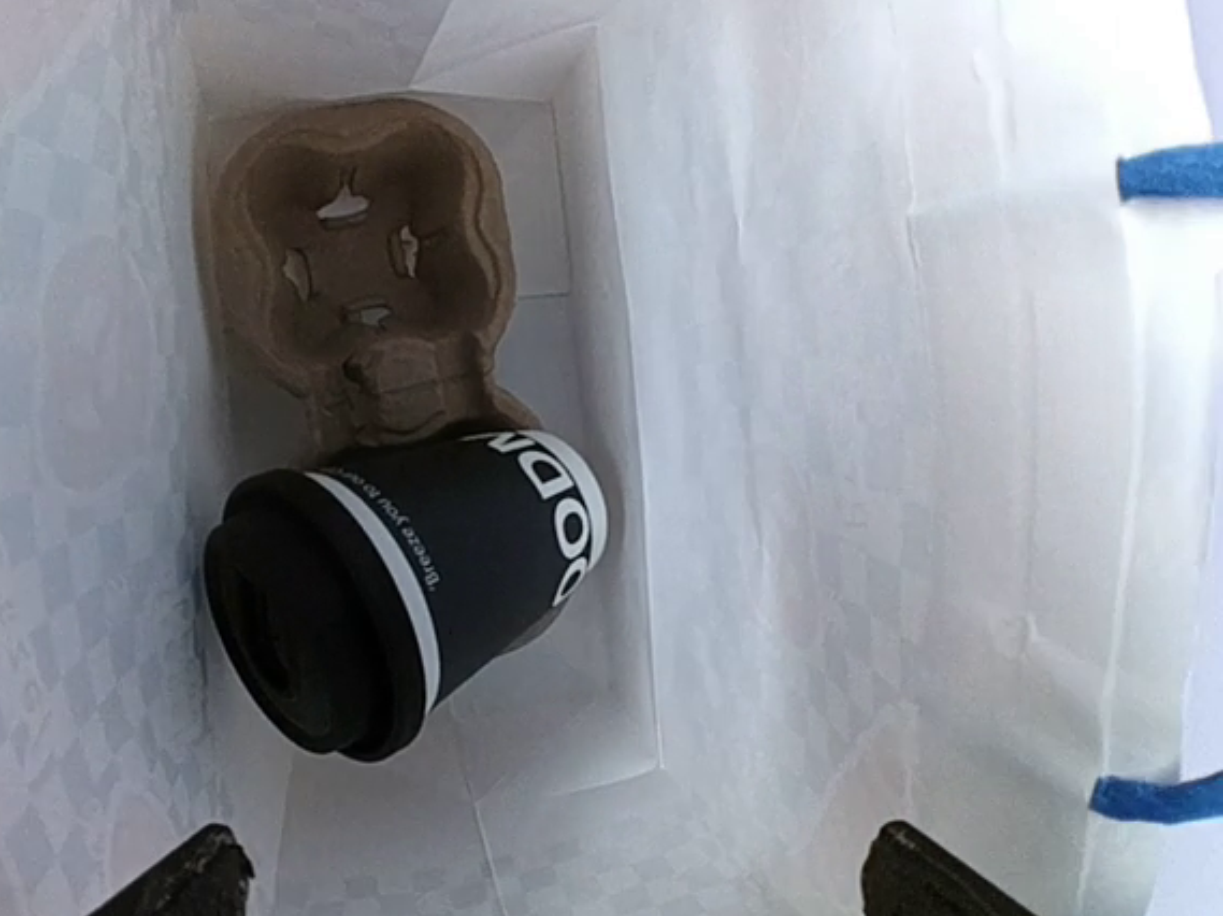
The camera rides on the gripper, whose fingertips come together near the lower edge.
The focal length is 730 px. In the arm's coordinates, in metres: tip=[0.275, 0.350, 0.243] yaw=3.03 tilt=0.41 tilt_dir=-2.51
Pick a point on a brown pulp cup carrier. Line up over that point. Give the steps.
Brown pulp cup carrier: at (366, 272)
Spot straight below the gripper: (437, 649)
Gap right in the picture: about -0.009 m
Gap up in the picture: about 0.113 m
Picture right, in the arm's axes = (cos(yaw), sin(yaw)) = (cos(3.03), sin(3.03)) = (-0.994, 0.111)
Picture up, in the arm's axes = (-sin(yaw), cos(yaw)) = (-0.111, -0.994)
Move = gap right * picture right + gap up * picture up = -0.009 * (-0.994, 0.111) + 0.113 * (-0.111, -0.994) = (-0.004, -0.113) m
Goal = tip + move = (0.275, 0.350) + (-0.004, -0.113) = (0.271, 0.237) m
Distance to move = sqrt((-0.004)^2 + (-0.113)^2) = 0.113 m
Lined up before moving (within 0.02 m)? 0.113 >= 0.02, so no
